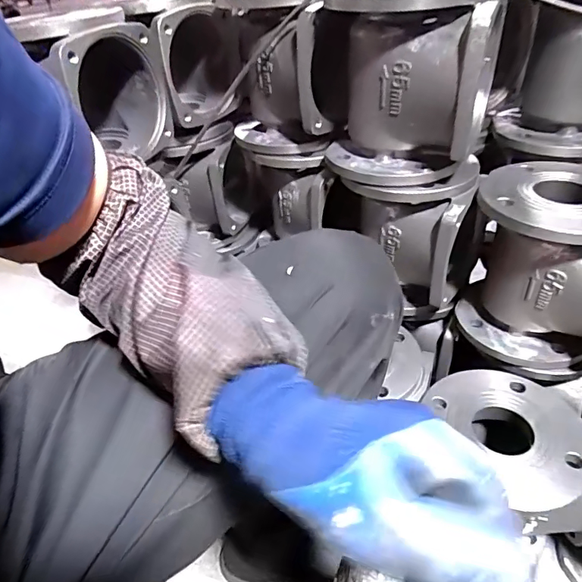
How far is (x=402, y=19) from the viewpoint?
461mm

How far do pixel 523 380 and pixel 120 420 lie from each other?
0.48 m

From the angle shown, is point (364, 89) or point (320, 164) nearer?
point (364, 89)

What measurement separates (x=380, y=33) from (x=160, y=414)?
1.443 ft

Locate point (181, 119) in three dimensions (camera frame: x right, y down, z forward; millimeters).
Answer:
(-161, -251, 673)

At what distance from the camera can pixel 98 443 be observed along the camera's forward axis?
0.981ft

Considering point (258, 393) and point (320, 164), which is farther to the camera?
point (320, 164)

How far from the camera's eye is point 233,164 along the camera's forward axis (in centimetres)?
84.3

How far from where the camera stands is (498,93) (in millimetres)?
646

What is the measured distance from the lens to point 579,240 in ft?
1.50

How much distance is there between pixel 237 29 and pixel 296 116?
156 mm

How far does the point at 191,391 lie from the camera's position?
0.22 meters

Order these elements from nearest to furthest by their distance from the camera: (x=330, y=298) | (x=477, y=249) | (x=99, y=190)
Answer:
1. (x=99, y=190)
2. (x=330, y=298)
3. (x=477, y=249)

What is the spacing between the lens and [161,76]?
60.9 centimetres

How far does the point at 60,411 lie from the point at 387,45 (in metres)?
0.47

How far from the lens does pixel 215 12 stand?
0.66 m

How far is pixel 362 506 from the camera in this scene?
175 mm

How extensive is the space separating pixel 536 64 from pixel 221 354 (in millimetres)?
595

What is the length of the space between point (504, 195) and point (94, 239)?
44.9cm

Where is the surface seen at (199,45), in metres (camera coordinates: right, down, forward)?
(-0.143, -0.385, 0.723)

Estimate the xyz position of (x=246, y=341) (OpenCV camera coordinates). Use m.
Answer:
(-0.022, 0.025, 0.229)

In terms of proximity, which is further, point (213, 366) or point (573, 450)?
point (573, 450)

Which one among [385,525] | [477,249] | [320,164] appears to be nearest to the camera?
[385,525]
